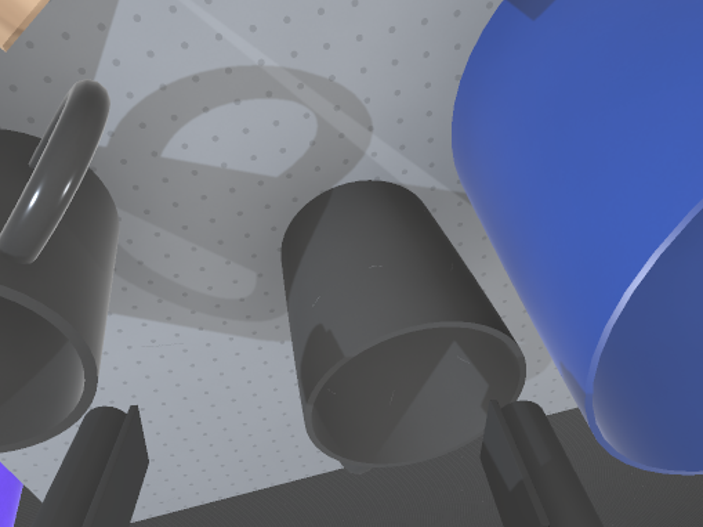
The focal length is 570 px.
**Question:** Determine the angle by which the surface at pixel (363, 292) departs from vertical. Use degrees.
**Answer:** 2°

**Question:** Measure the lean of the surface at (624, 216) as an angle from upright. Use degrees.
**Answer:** 3°

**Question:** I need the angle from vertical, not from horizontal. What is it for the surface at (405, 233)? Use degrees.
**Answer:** 3°

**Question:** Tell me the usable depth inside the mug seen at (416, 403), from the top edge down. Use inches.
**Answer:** 3in

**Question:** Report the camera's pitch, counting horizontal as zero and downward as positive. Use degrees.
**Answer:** 48°

